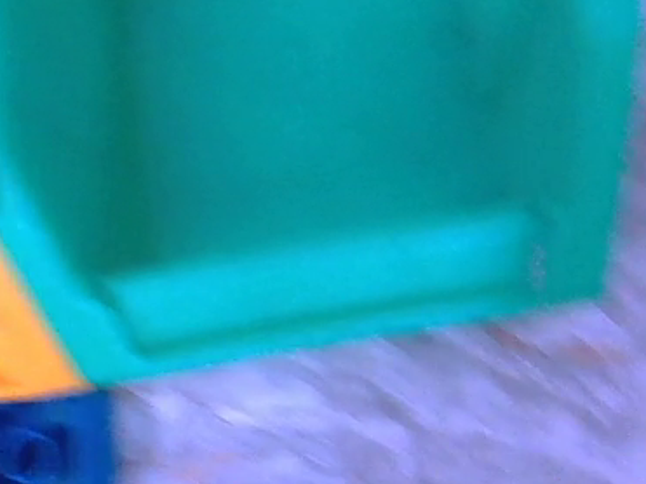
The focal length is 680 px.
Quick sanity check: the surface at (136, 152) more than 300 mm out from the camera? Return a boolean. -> false
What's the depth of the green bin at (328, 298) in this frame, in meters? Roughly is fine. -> 0.15 m
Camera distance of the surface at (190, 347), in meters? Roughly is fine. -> 0.15 m
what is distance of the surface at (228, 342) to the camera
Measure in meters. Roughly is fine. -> 0.15 m
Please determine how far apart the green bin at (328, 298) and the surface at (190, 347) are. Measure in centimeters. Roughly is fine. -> 3 cm
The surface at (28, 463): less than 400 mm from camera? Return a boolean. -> true
